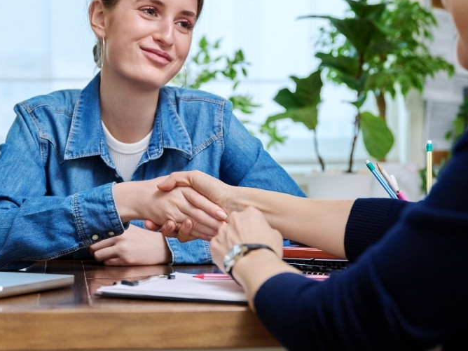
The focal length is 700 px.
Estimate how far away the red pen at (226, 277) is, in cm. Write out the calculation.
Edges: (193, 277), (329, 277)
True span parallel to the image plane: about 19.1 cm
Span in the image = 329 - 193 = 136 px
Depth = focal length * true span / span in the image = 700 * 19.1 / 136 = 98.3 cm
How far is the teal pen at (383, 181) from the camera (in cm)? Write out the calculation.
Edges: (366, 160), (396, 199)
True span parallel to the image plane: about 8.5 cm
Span in the image = sqrt((396 - 366)^2 + (199 - 160)^2) = 49 px
Depth = focal length * true span / span in the image = 700 * 8.5 / 49 = 121.4 cm
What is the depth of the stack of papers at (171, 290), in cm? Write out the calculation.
Edges: (96, 289), (245, 296)
True span parallel to the image plane: about 17.8 cm
Span in the image = sqrt((245 - 96)^2 + (296 - 289)^2) = 149 px
Depth = focal length * true span / span in the image = 700 * 17.8 / 149 = 83.6 cm
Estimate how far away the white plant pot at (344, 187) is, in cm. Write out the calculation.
Edges: (307, 185), (372, 185)
True span parallel to the image plane: about 20.3 cm
Span in the image = 372 - 307 = 65 px
Depth = focal length * true span / span in the image = 700 * 20.3 / 65 = 218.6 cm
